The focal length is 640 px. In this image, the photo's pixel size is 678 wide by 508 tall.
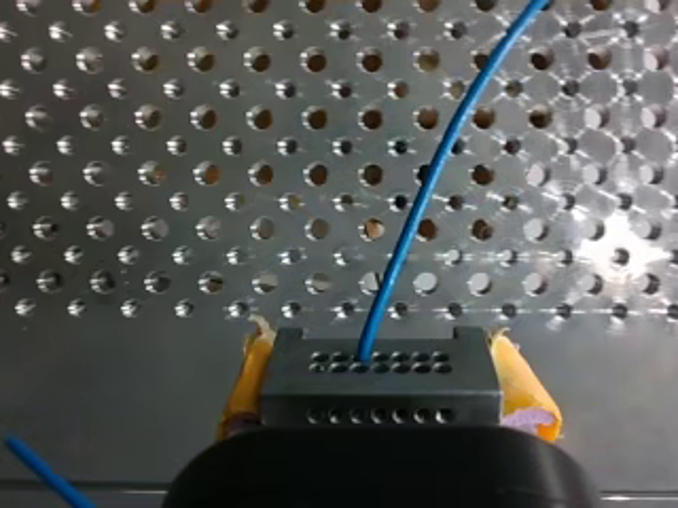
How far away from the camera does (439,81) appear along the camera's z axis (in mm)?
228

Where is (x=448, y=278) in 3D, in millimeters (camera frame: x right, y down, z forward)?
(40, 9, 233)

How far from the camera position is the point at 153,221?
0.239 meters

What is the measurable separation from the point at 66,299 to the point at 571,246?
0.615 feet

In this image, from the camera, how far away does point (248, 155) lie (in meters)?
0.234

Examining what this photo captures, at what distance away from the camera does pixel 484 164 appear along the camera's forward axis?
229 millimetres

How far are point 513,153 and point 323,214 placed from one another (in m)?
0.073

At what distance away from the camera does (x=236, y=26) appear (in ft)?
0.758

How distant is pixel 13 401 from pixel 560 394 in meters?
0.207

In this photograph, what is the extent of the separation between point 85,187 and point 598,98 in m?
0.187

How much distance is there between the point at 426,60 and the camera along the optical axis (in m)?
0.229

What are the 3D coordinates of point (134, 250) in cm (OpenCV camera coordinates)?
(-7.6, -0.1, 24.1)

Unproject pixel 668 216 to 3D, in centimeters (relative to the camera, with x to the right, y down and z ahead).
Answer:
(11.9, -1.3, 22.6)

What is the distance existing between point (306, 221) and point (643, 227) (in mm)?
122

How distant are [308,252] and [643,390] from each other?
134mm

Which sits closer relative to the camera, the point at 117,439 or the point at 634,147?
the point at 634,147

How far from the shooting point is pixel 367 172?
0.767 feet

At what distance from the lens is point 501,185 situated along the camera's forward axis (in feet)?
0.752

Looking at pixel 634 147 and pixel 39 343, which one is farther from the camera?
pixel 39 343

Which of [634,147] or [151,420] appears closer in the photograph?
[634,147]

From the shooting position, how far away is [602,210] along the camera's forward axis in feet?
0.746
